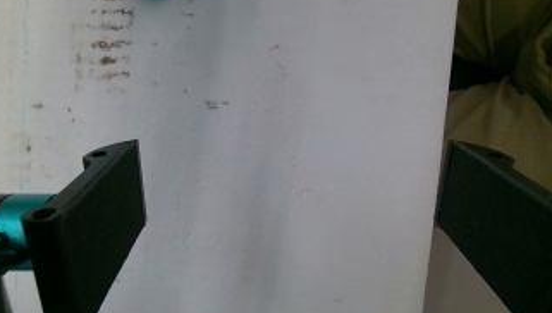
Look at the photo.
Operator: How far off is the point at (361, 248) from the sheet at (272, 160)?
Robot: 9.0 cm
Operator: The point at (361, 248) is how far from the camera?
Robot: 27.0 cm
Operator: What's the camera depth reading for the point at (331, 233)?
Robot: 26.9 cm
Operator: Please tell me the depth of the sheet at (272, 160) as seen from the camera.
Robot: 26.5 cm
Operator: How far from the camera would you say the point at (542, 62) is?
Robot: 38.6 cm
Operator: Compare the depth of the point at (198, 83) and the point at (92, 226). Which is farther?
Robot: the point at (198, 83)
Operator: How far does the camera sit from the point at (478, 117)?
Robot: 42.2 cm
